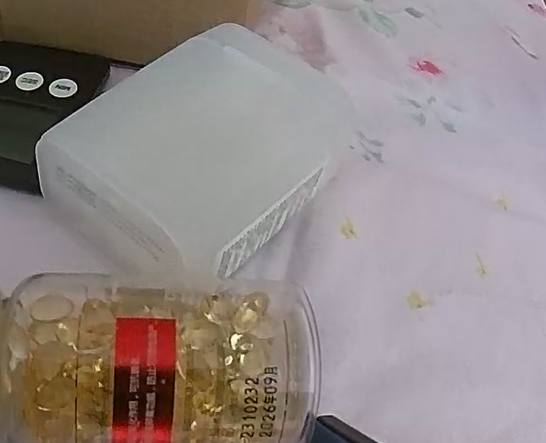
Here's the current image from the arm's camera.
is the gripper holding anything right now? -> no, nothing can be seen held in a gripper here.
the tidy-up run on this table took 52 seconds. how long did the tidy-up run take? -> it took 52 seconds.
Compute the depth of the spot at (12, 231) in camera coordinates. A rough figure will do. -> 166 millimetres
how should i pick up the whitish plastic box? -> grip it gently by two opposite sides so you don't squash it or let it slip.
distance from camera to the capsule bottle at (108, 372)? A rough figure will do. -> 108 millimetres
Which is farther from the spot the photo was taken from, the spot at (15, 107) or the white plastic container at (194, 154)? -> the spot at (15, 107)
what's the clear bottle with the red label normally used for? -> it's used for storing capsules and keeping them together.
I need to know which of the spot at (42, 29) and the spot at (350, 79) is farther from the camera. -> the spot at (350, 79)
